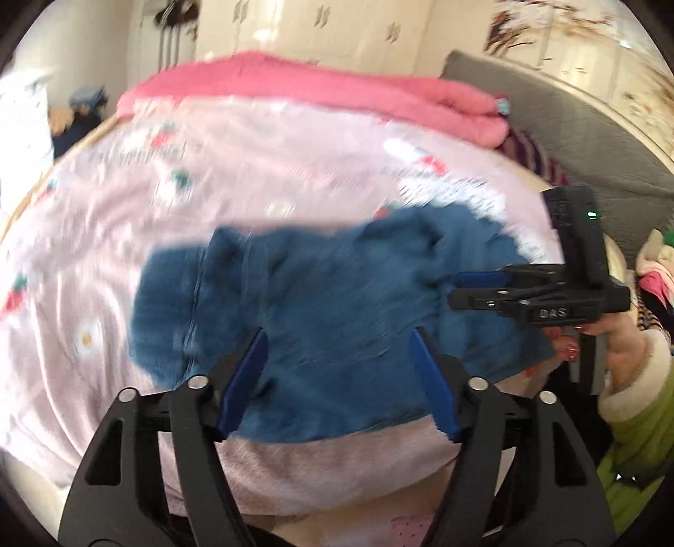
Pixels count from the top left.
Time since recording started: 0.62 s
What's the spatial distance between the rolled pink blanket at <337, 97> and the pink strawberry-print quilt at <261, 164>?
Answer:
About 46.7 centimetres
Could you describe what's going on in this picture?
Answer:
A crumpled blue denim item lies on a bed with a pale pink patterned cover, seen between the two open jaws of a black gripper. A brighter pink bundle of bedding lies across the far part of the bed, with white cabinets behind it. On the right, a hand with a green sleeve holds another black gripper-like device near the denim.
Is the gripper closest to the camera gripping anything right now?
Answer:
No, its jaws look open and empty.
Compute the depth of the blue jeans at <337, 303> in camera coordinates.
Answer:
About 20.6 centimetres
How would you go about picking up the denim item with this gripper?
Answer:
Pinch a raised fold and lift gently.
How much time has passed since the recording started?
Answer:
0.62 s
